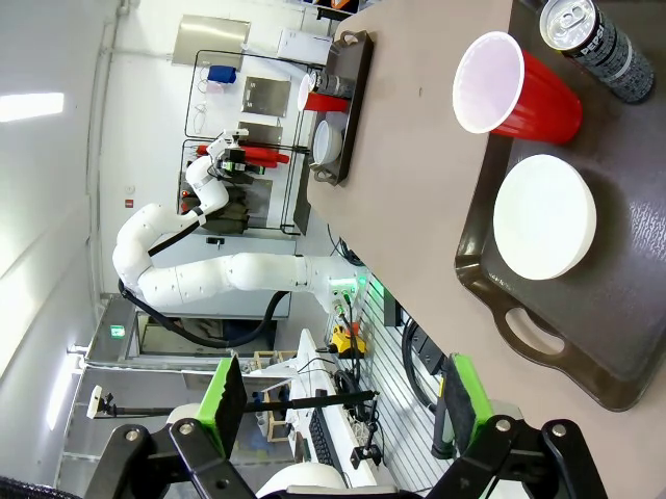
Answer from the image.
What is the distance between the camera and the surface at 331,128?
Looks like 95.5 centimeters.

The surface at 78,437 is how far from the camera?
It's roughly 249.2 centimeters from the lens.

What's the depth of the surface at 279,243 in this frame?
Around 490.9 centimeters.

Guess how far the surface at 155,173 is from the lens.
407.3 centimeters.

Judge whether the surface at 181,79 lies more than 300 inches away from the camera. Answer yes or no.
No.

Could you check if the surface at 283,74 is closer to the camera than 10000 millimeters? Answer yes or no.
Yes.

